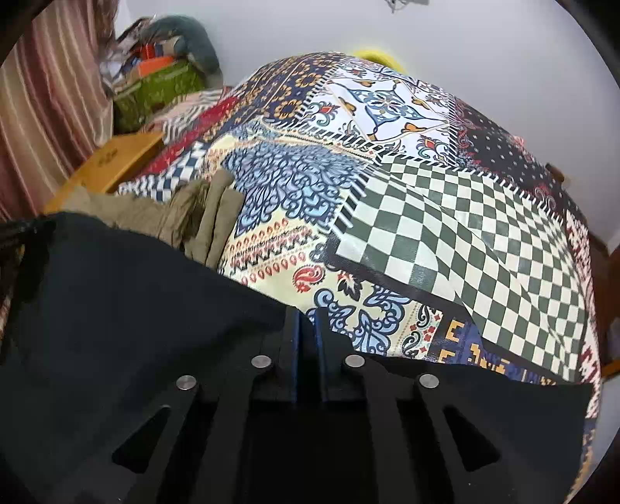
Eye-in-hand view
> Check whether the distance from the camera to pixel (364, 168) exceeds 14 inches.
no
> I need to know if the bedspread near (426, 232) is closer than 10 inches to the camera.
yes
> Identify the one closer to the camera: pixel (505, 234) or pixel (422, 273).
pixel (422, 273)
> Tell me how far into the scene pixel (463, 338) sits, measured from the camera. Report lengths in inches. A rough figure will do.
5
